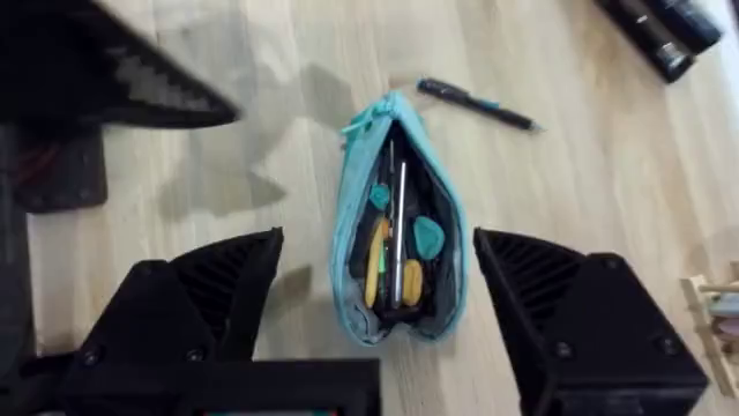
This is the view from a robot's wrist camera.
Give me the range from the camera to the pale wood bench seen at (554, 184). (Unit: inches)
18.0in.
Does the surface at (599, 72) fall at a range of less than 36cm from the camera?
No.
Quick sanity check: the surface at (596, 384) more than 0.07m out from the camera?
Yes.
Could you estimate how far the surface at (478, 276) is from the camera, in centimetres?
43.2cm.
